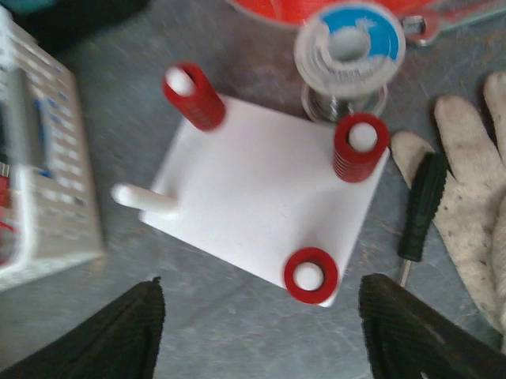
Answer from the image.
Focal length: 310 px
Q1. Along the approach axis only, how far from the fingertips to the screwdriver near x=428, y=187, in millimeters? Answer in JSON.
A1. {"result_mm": 109}

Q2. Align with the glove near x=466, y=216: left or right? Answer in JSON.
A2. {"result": "right"}

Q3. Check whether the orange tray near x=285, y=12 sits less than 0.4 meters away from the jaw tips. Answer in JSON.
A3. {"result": true}

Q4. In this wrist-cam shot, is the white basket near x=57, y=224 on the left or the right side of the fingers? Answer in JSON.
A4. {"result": "left"}

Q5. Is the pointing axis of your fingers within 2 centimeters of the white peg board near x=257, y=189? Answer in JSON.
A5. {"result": false}

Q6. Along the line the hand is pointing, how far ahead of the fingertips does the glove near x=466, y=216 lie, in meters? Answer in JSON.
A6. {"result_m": 0.103}

